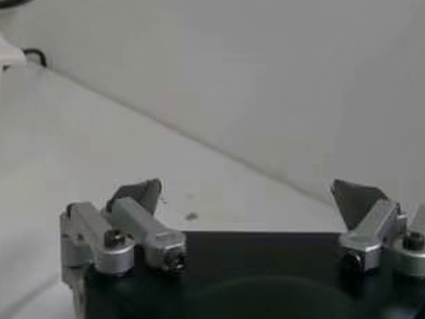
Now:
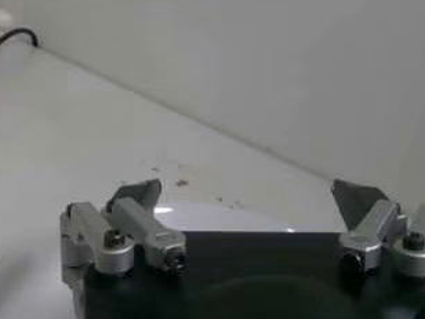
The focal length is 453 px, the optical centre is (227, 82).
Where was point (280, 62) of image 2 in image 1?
[292, 90]
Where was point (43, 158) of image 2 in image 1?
[50, 190]
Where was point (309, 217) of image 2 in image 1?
hidden
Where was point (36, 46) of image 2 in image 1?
[45, 66]
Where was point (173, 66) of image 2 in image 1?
[182, 91]
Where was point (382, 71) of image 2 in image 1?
[397, 102]
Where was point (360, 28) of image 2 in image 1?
[375, 58]
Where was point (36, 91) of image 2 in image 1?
[44, 116]
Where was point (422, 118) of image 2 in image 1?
out of view
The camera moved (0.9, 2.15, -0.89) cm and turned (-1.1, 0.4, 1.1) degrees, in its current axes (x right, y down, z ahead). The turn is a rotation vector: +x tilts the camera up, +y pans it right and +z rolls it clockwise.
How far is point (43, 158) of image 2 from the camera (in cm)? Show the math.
In image 1: (50, 190)
Lens distortion: small
Corrected for the turn = (50, 190) rotated by (1.1, -0.4, -1.1) degrees = (49, 185)
Parallax in y = 185 - 158 = 27 px
Pixels from centre = 185 - 82 = 103 px
Depth = (focal length · move down - pixels from centre · move ahead) / parallax = (453 · 2.15 - 103 · (-0.89)) / 27 = (973.95 - (-91.67)) / 27 = 1065.62 / 27 = 39.5 cm
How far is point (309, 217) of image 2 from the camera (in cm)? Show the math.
In image 1: hidden, so can't triangulate
Depth ≈ 44.5 cm
